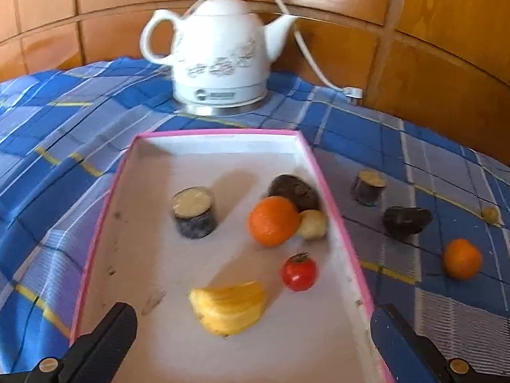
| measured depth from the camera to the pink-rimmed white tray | 192 mm. |
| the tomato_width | 26 mm. |
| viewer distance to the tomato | 189 mm. |
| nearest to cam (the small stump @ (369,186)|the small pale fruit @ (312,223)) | The small pale fruit. |
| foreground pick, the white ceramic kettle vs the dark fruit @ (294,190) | The dark fruit. |
